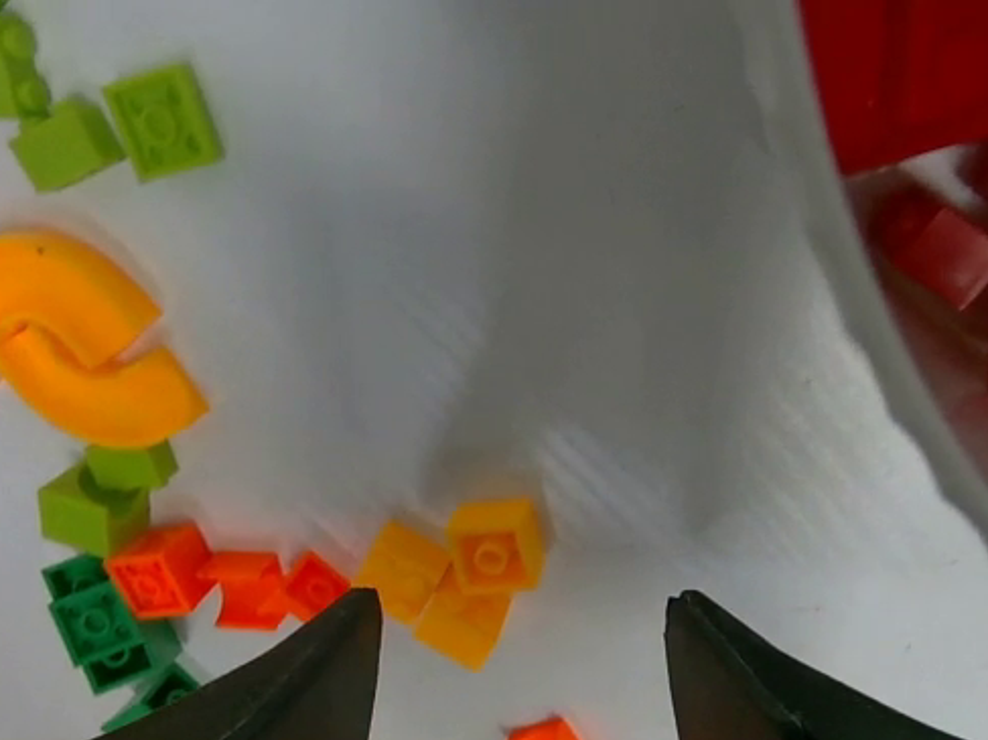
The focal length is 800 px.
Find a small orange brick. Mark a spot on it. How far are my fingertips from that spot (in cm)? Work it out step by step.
Where the fingertips would meet: at (521, 604), depth ≈ 14.9 cm
Small orange brick: at (406, 564), depth ≈ 16.7 cm
Ahead = object depth − fingertip depth = 16.7 − 14.9 = 1.8 cm
Right of the fingertips ≈ -2.4 cm
Down from the fingertips ≈ -0.6 cm
Total distance = √(ahead² + right² + down²) = √(1.8² + (-2.4)² + (-0.6)²) = 3.1 cm
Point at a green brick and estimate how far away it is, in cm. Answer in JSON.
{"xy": [159, 108], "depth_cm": 13.3}
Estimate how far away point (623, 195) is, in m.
0.129
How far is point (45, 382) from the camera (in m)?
0.161
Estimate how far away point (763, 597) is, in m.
0.163
